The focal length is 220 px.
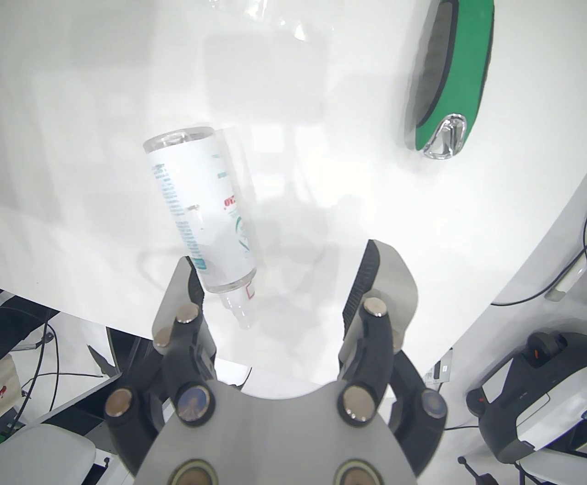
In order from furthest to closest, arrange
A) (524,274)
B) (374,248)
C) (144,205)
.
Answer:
(524,274)
(144,205)
(374,248)

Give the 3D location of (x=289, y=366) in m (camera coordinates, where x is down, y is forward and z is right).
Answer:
(0.129, 0.234, 0.003)

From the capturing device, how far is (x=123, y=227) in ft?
0.572

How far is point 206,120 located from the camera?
133mm

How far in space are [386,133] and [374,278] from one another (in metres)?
0.091

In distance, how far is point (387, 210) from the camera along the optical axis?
0.491 feet

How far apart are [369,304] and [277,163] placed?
4.04 inches

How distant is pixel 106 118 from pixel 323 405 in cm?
19.5

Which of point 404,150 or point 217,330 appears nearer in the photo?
point 404,150

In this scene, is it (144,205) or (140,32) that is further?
(144,205)

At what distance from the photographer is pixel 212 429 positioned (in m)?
0.053

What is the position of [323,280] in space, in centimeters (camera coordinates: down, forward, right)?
(3.0, 18.0, 3.0)

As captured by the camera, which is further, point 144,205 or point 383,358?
point 144,205

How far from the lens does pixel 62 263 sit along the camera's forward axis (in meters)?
0.197

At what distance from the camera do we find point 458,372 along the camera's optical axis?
1.013 m

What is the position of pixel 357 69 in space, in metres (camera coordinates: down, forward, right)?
(-0.096, 0.114, 0.039)

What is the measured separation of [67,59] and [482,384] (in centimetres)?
166.5

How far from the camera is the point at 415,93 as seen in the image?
0.381 feet

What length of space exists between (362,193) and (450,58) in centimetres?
8.0

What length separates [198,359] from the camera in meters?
0.073

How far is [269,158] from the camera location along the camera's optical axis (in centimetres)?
14.1

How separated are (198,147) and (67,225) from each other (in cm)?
15.5

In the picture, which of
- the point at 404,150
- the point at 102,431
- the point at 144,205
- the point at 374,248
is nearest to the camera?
the point at 374,248
